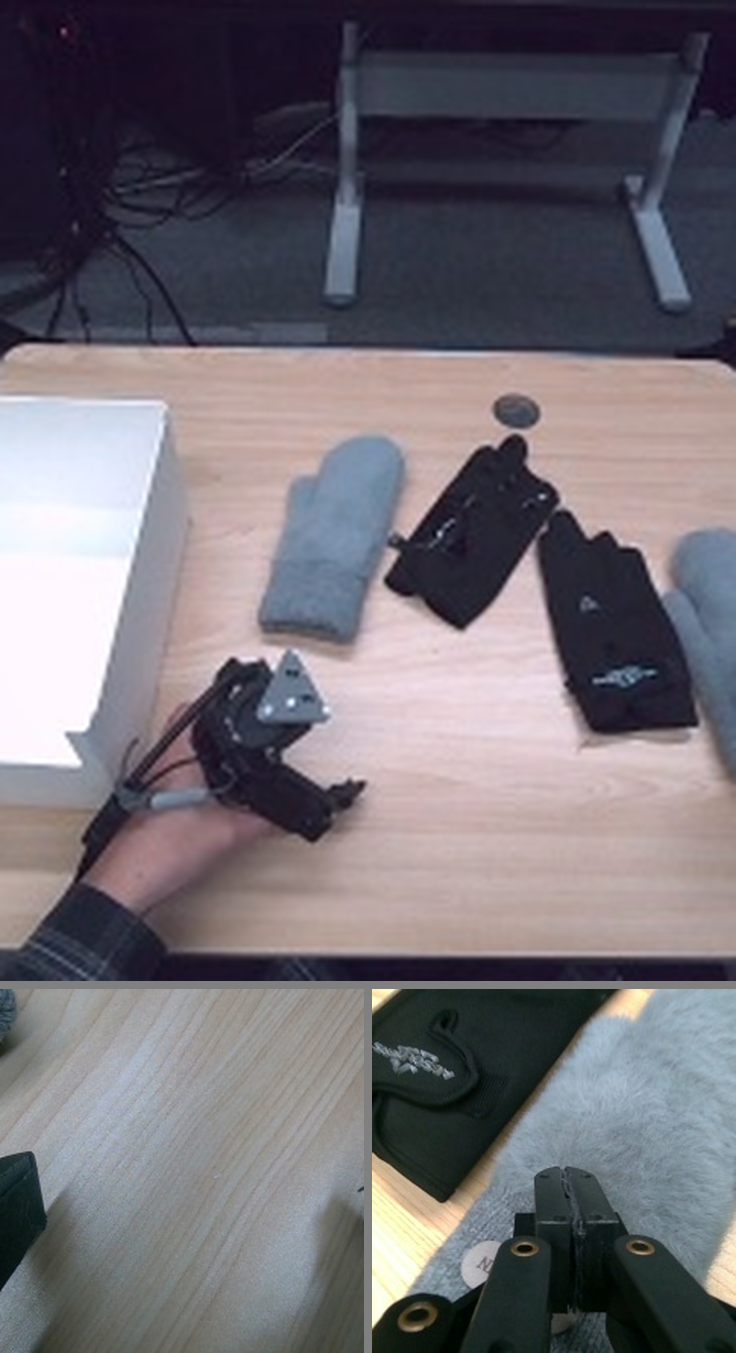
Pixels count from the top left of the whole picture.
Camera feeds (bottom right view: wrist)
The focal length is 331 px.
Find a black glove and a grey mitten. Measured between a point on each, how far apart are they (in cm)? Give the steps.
Black glove: pixel (442, 1073), depth ≈ 13.9 cm
Grey mitten: pixel (670, 1116), depth ≈ 14.0 cm
Difference across the image ≈ 9.8 cm
Depth difference = 14.0 - 13.9 = 0.1 cm
Total distance = sqrt(difference across the image^2 + depth difference^2) = sqrt(9.8^2 + 0.1^2) = 9.8 cm
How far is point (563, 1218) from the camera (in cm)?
7.8
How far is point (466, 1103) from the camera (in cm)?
13.4
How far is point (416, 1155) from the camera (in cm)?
12.8
